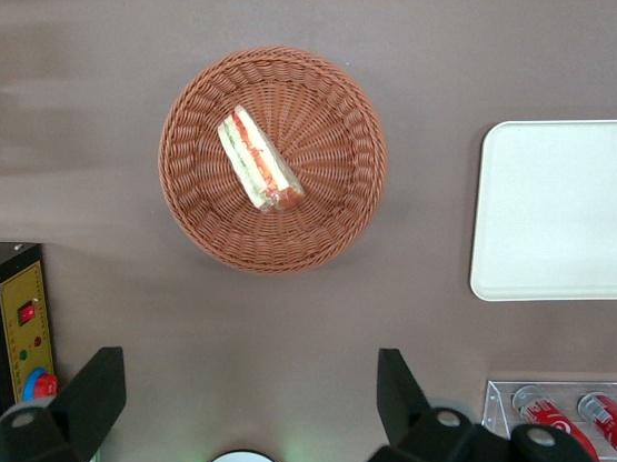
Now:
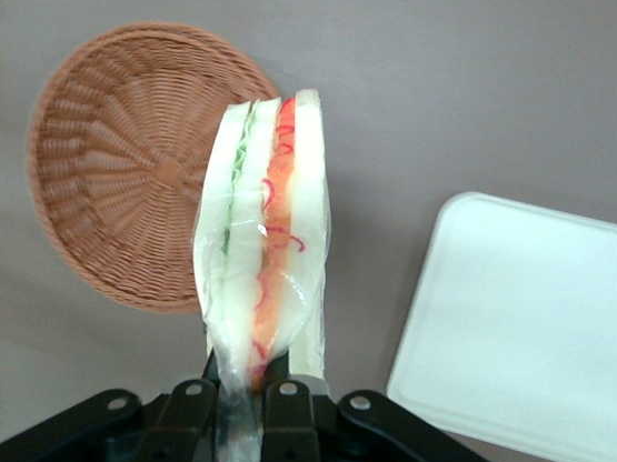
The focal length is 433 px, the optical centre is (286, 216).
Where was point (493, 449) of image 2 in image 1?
[553, 306]
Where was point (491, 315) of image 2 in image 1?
[534, 208]
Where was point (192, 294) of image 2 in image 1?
[314, 251]
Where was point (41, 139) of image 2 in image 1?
[168, 162]
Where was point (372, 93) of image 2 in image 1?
[415, 65]
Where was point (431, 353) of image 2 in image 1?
[496, 248]
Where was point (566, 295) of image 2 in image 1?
[583, 179]
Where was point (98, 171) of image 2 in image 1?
[210, 178]
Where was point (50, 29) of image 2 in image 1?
[143, 73]
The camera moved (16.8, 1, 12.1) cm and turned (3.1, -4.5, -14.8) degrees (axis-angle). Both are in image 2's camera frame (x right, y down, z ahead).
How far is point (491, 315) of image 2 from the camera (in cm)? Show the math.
In image 1: (534, 208)
Lens distortion: small
With the camera's turn undone = (534, 208) rotated by (-3.1, 4.5, 14.8) degrees = (573, 303)
Shift in x = 573 - 491 = 82 px
Pixels from centre = 573 - 286 = 287 px
Depth = (focal length × move right - pixels from centre × move ahead) / shift = (433 × 16.8 - 287 × 12.1) / 82 = (7274.4 - 3472.7) / 82 = 3801.7 / 82 = 46.4 cm
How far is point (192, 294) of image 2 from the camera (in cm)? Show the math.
In image 1: (314, 251)
Lens distortion: small
With the camera's turn undone = (314, 251) rotated by (-3.1, 4.5, 14.8) degrees = (335, 285)
Shift in x = 335 - 192 = 143 px
Pixels from centre = 335 - 286 = 49 px
Depth = (focal length × move right - pixels from centre × move ahead) / shift = (433 × 16.8 - 49 × 12.1) / 143 = (7274.4 - 592.9) / 143 = 6681.5 / 143 = 46.7 cm
